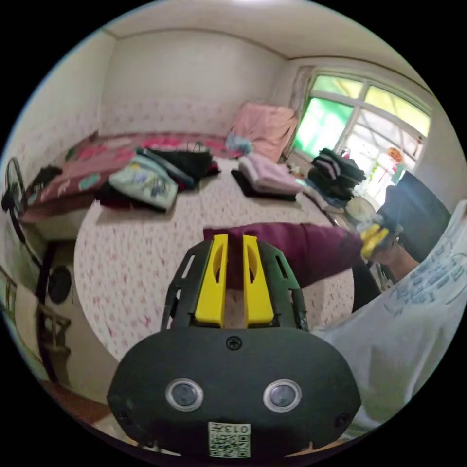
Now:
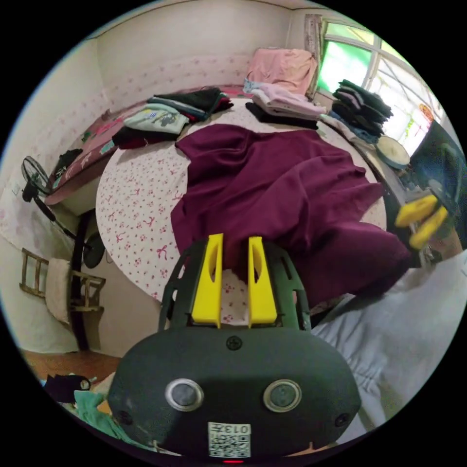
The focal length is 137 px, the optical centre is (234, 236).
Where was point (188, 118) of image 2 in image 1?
[177, 185]
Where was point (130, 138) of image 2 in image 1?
[114, 197]
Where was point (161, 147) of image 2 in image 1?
[148, 217]
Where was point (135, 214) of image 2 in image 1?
[127, 310]
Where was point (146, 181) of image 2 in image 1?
[133, 266]
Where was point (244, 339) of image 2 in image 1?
on the gripper
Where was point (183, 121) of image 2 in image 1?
[174, 192]
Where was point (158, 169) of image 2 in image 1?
[146, 253]
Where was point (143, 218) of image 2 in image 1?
[137, 316]
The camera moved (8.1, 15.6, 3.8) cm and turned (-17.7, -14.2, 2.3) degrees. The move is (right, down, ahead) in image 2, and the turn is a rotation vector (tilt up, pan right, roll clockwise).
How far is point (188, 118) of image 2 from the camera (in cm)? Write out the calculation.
Match in image 1: (177, 185)
Lens distortion: too large to triangulate
Depth by eye ≈ 45.9 cm
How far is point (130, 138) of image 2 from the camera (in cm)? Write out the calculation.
Match in image 1: (114, 197)
Lens distortion: too large to triangulate
Depth by eye ≈ 36.7 cm
